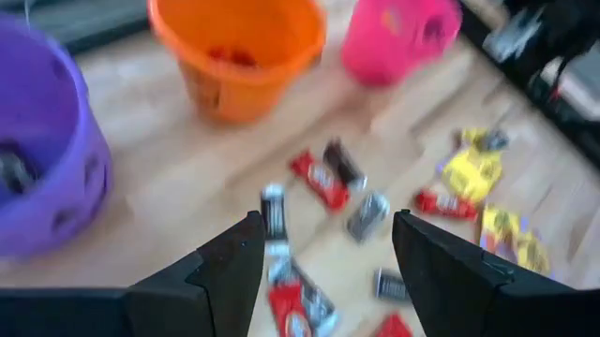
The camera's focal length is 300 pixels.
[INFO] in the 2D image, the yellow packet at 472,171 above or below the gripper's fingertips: above
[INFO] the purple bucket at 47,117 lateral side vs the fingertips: left
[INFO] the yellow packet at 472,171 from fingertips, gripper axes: right: 9.5 inches, down: 3.9 inches and forward: 13.0 inches
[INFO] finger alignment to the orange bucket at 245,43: left: 3.4 inches and up: 3.1 inches
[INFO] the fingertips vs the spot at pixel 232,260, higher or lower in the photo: higher
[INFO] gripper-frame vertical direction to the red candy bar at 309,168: down
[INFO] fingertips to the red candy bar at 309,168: 10.8 inches
